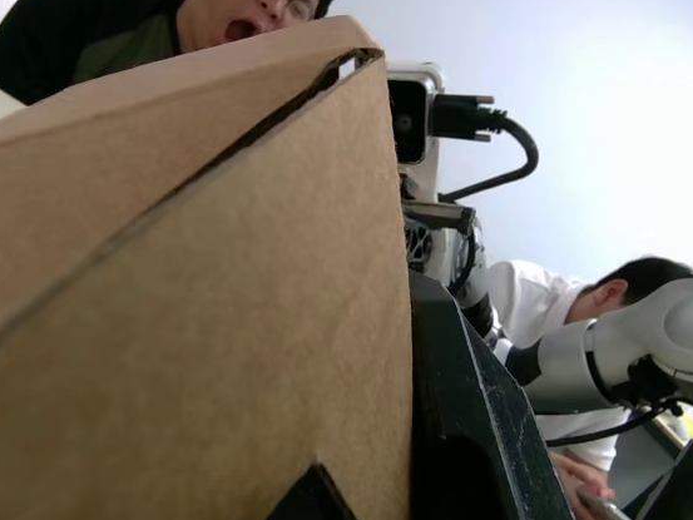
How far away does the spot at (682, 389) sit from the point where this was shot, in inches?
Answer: 11.6
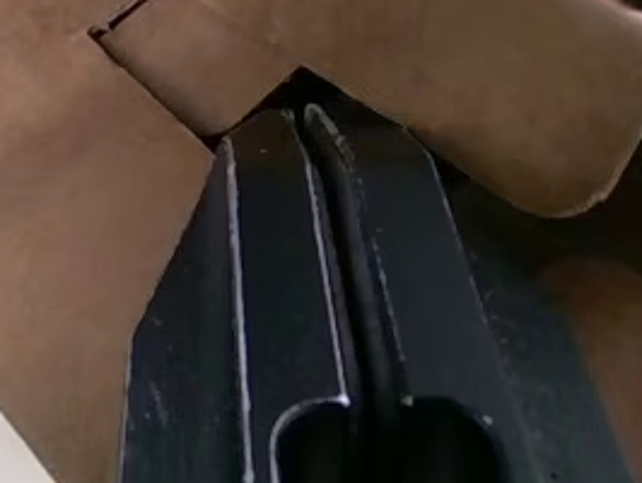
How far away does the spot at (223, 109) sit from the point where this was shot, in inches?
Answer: 4.3
